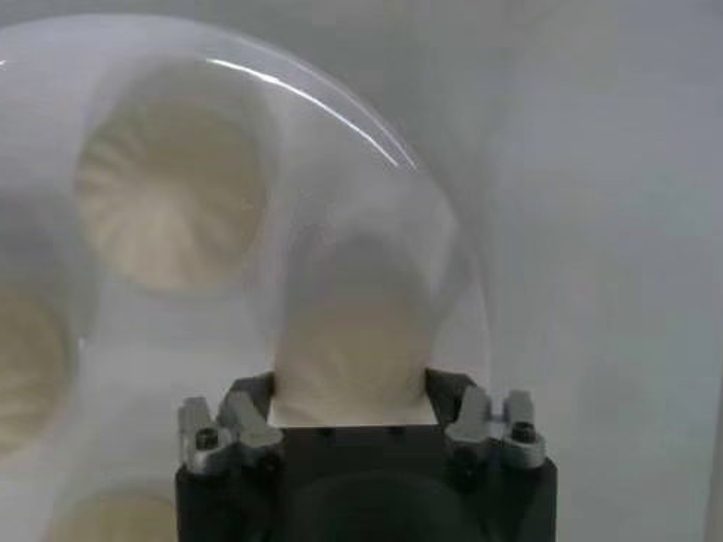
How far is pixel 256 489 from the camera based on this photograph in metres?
0.138

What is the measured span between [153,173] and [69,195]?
54mm

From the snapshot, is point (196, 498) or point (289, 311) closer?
point (196, 498)

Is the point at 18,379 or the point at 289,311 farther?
the point at 289,311

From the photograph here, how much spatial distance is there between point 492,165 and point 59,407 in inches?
9.88

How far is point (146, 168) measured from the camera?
0.193 meters

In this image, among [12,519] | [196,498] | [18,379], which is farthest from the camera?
[12,519]

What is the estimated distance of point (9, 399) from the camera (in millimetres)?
185

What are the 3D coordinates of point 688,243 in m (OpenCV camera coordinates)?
(0.207, -0.017, 0.315)

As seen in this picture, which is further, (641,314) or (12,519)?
(641,314)

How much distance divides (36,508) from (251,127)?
20.5 centimetres

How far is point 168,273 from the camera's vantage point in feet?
0.684

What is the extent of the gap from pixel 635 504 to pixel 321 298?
9.56 inches

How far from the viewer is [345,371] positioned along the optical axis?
0.228 metres

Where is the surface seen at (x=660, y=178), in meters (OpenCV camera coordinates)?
(0.185, -0.057, 0.308)

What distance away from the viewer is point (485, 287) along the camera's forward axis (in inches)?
10.95

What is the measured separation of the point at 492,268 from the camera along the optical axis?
279 mm

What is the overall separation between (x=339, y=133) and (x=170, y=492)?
7.64 inches

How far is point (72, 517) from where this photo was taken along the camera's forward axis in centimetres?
21.8

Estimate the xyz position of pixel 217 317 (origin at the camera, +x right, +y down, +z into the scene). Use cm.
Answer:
(-7.1, 2.3, 23.6)

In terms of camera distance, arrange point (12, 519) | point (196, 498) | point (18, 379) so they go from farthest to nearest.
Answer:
point (12, 519), point (18, 379), point (196, 498)

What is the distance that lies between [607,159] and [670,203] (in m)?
0.054

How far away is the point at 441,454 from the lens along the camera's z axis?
0.156m
